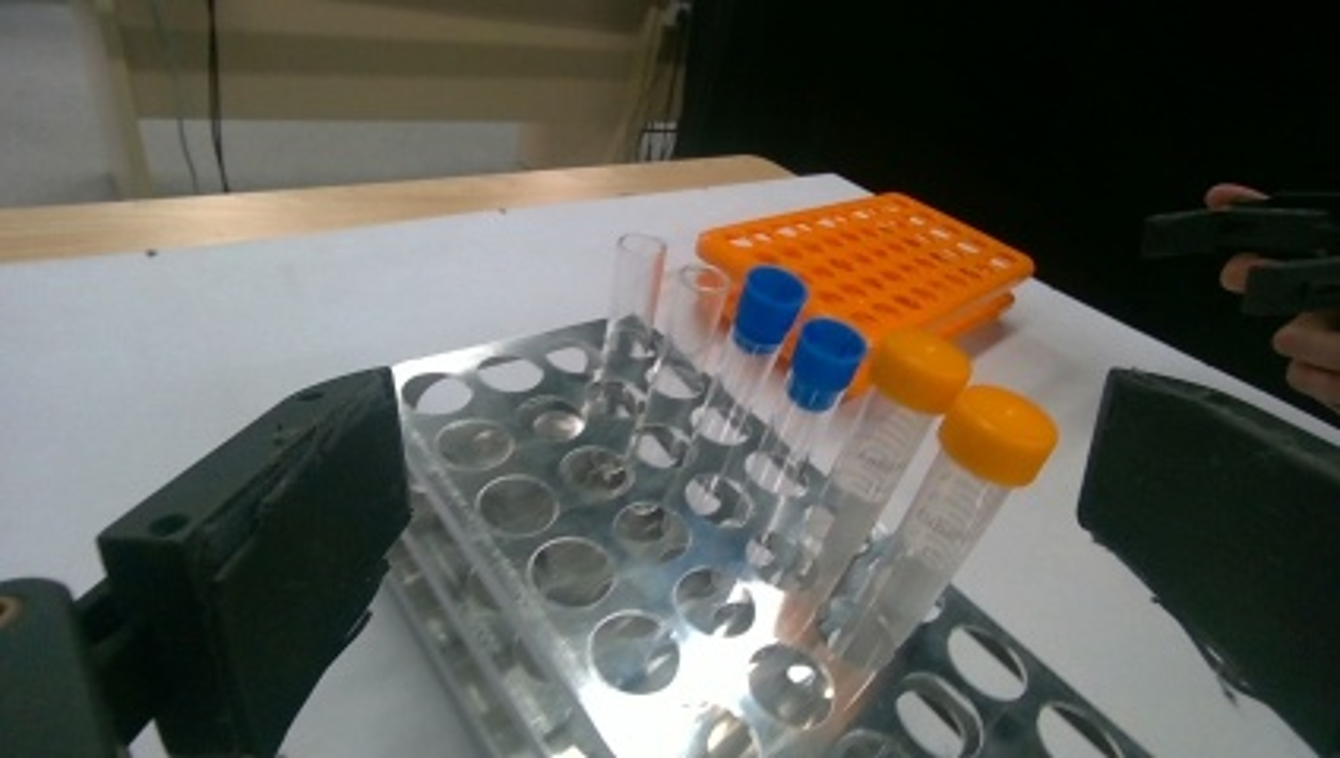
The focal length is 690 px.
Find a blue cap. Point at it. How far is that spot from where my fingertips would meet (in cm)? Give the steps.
Where the fingertips would meet: pixel (730, 391), depth ≈ 11.2 cm
Blue cap: pixel (829, 348), depth ≈ 15.9 cm
Ahead = object depth - fingertip depth = 15.9 - 11.2 = 4.7 cm
Right of the fingertips ≈ 2.7 cm
Down from the fingertips ≈ -0.9 cm
Straight-line distance = √(ahead² + right² + down²) = √(4.7² + 2.7² + (-0.9)²) = 5.5 cm
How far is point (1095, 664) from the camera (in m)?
0.264
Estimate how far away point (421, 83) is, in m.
1.543
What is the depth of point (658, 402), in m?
0.211
